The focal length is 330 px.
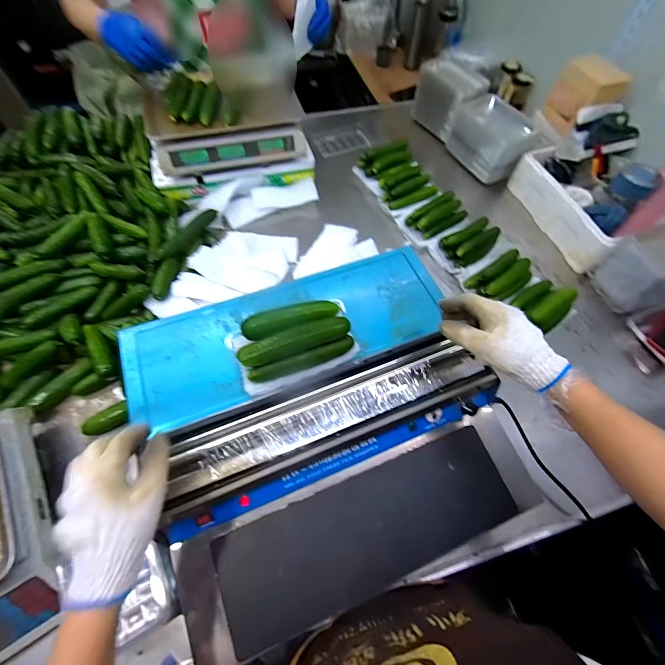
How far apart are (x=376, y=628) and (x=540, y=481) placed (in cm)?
38.4

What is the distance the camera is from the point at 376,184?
0.873m

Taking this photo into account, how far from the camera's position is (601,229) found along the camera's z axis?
2.340ft

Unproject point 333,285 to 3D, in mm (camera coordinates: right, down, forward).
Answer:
(2, -75, 529)

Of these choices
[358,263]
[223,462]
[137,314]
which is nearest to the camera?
[223,462]

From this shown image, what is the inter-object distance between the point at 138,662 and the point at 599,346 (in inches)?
37.82

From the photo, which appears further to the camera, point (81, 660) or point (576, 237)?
point (576, 237)

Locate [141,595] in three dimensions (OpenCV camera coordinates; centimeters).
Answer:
(-25.0, 34.5, 42.9)

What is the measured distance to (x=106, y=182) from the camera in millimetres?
766

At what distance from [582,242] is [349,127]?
736mm

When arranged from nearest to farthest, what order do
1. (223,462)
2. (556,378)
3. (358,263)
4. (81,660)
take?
(81,660)
(556,378)
(223,462)
(358,263)

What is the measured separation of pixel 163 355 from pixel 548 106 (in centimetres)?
114.3

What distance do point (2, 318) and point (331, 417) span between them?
2.130 ft

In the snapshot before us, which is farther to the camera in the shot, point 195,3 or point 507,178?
point 507,178

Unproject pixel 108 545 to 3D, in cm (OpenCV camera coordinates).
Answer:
(-18.1, 17.2, 26.5)

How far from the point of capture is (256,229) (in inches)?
32.35

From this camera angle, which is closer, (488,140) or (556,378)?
(556,378)

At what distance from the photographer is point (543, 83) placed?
1.145 metres

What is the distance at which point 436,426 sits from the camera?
492 mm

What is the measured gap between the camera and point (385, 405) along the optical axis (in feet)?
1.428

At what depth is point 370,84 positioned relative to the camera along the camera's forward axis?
4.260 feet

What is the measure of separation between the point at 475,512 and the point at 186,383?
44.5cm

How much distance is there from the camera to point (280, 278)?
697 mm
